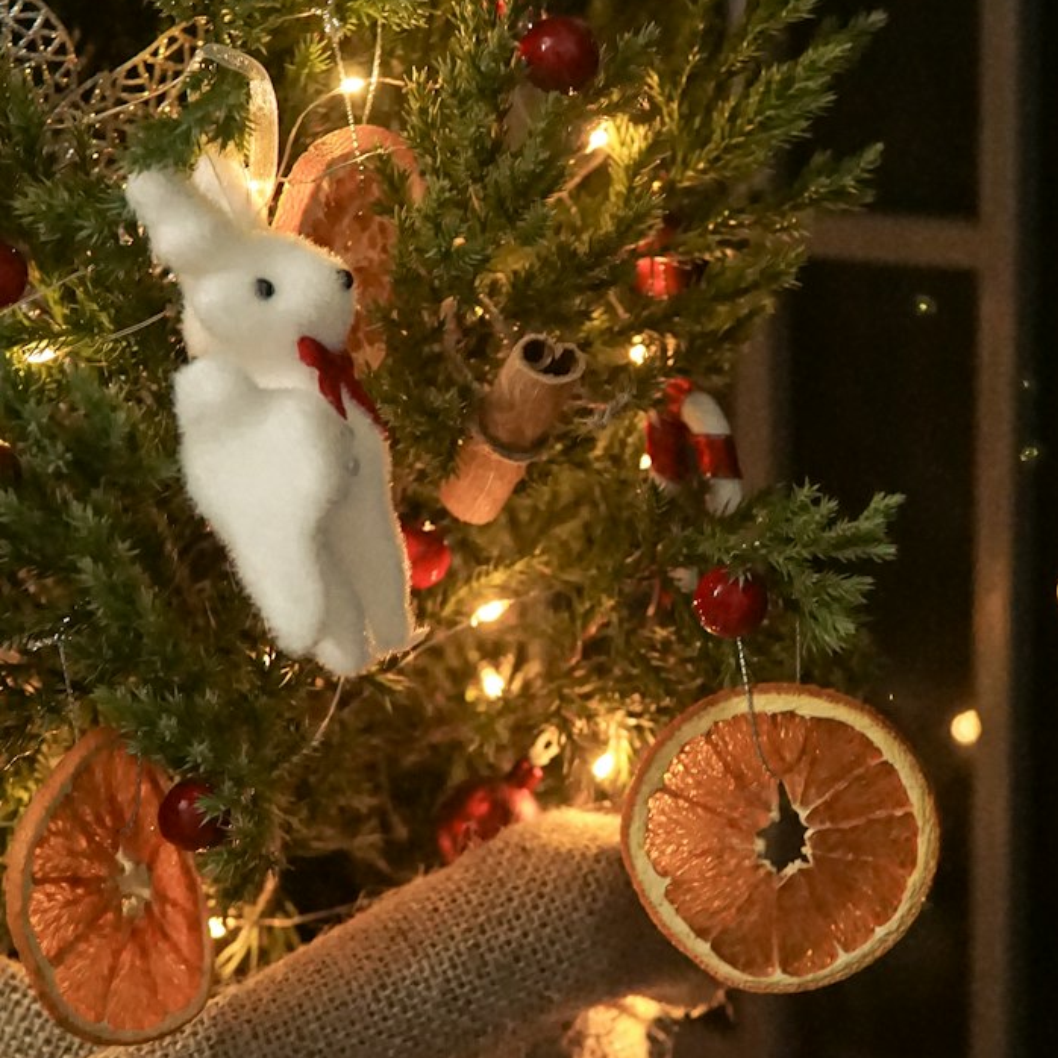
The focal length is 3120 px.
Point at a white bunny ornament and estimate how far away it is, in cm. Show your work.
Pixel: (281, 420)
Edge pixels: (203, 156), (358, 670)
Size in pixels = √((358 - 203)² + (670 - 156)²) = 537 px
True size ≈ 11.1 cm
Distance from the camera = focal length × true size / size in pixels = 3120 × 11.1 / 537 = 64.5 cm
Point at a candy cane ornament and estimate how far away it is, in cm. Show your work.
Pixel: (694, 444)
Edge pixels: (664, 385), (726, 513)
Size in pixels = √((726 - 664)² + (513 - 385)²) = 142 px
True size ≈ 3.3 cm
Distance from the camera = focal length × true size / size in pixels = 3120 × 3.3 / 142 = 72.5 cm
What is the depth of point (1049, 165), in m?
0.87
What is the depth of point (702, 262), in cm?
74.2
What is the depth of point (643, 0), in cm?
80.4
